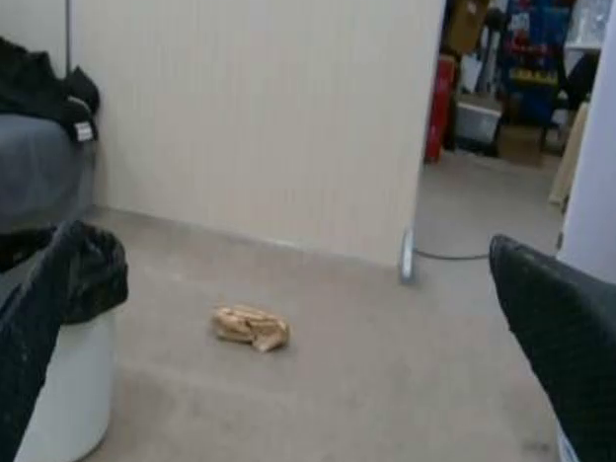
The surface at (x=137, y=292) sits 50.4 in from the camera.
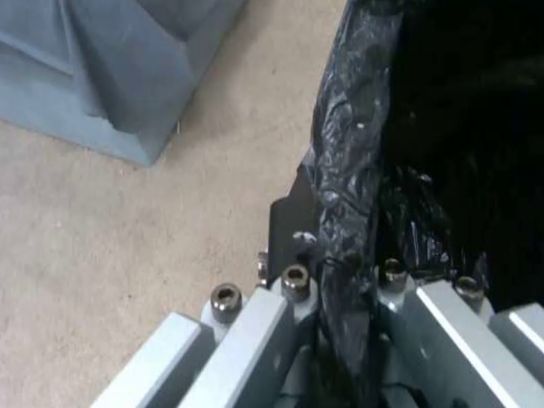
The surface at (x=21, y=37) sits 17.0 in from the camera.
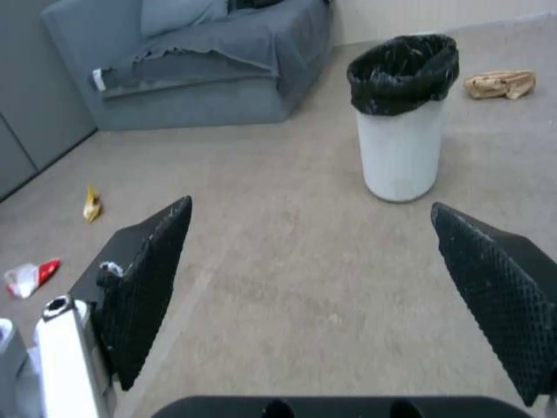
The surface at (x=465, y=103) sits 38.1 in from the camera.
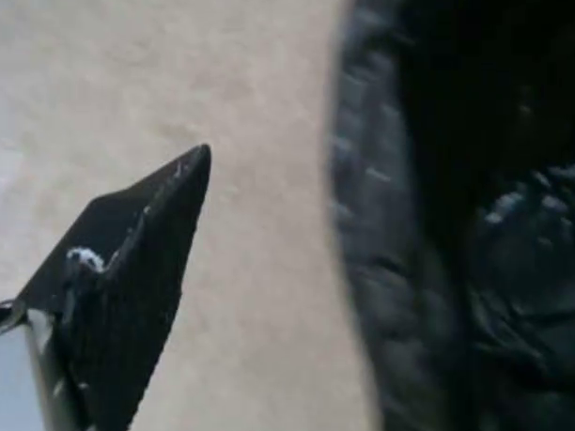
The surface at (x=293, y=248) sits 12.8 in from the camera.
